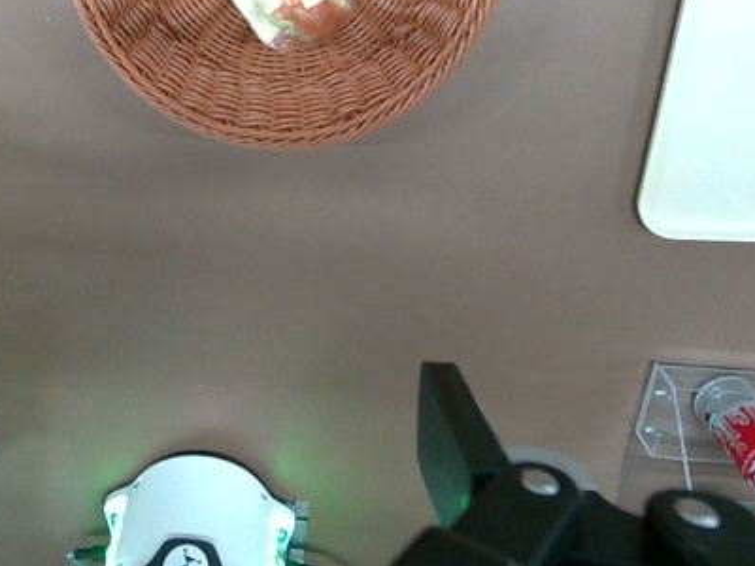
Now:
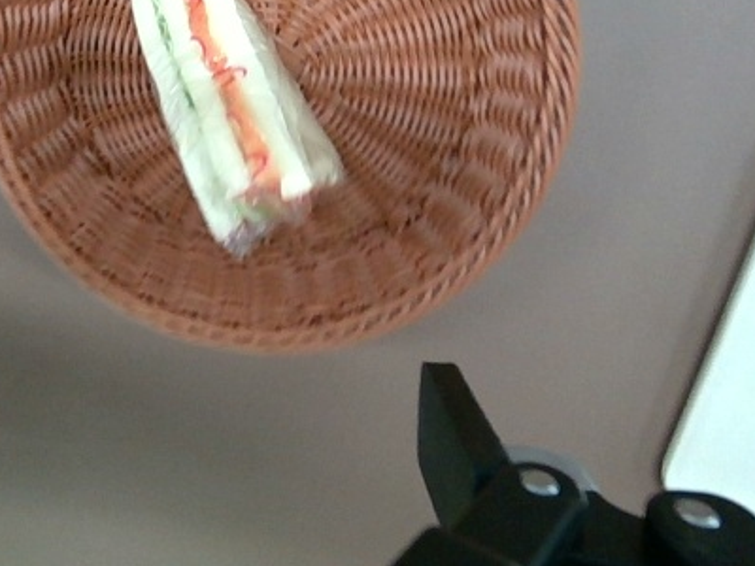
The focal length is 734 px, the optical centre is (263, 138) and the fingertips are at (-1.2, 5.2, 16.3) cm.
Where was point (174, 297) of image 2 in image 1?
[241, 117]
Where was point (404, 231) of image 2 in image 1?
[405, 42]
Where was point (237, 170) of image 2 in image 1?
out of view
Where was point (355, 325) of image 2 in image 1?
[377, 114]
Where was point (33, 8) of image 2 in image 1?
out of view
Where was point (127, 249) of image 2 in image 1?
[201, 89]
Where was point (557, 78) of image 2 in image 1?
out of view
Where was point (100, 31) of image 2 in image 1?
out of view
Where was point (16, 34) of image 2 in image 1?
out of view
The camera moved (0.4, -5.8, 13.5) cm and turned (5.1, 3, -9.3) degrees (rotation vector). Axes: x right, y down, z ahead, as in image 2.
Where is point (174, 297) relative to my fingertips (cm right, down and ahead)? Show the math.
Same point in image 1: (241, 117)
Lens distortion: small
Without the rotation = (241, 117) rotated by (-5.1, -3, 9.3) degrees = (201, 176)
Shift in y = 176 − 297 = -121 px
Pixels from centre = 176 − 138 = 38 px
Depth = (focal length × move down − pixels from centre × move ahead) / shift = (734 × (-5.8) − 38 × 13.5) / (-121) = (-4257.2 − 513) / (-121) = -4770.2 / (-121) = 39.4 cm
Right of the camera = (x − centre x) × depth / focal length = (174 − 263) × 39.4 / 734 = -4.8 cm
Down from the camera = (y − centre y) × depth / focal length = (297 − 138) × 39.4 / 734 = 8.5 cm
From the fingertips = (right, down, depth) − fingertips = (-4.8, 8.5, 39.4) − (-1.2, 5.2, 16.3) = (-3.6, 3.3, 23.1) cm
Is that point where the fingertips would close? no
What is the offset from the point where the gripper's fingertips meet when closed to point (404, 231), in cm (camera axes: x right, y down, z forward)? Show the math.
Same point in image 1: (405, 42)
Lens distortion: small
Without the rotation = (405, 42) rotated by (-5.1, -3, 9.3) degrees = (373, 129)
Shift in y = 129 − 231 = -102 px
Pixels from centre = 129 − 138 = -9 px
Depth = (focal length × move down − pixels from centre × move ahead) / shift = (734 × (-5.8) − (-9) × 13.5) / (-102) = (-4257.2 − (-121.5)) / (-102) = -4135.7 / (-102) = 40.5 cm
Right of the camera = (x − centre x) × depth / focal length = (404 − 263) × 40.5 / 734 = 7.8 cm
Down from the camera = (y − centre y) × depth / focal length = (231 − 138) × 40.5 / 734 = 5.1 cm
From the fingertips = (right, down, depth) − fingertips = (7.8, 5.1, 40.5) − (-1.2, 5.2, 16.3) = (9.0, -0.1, 24.2) cm
Is that point where the fingertips would close? no
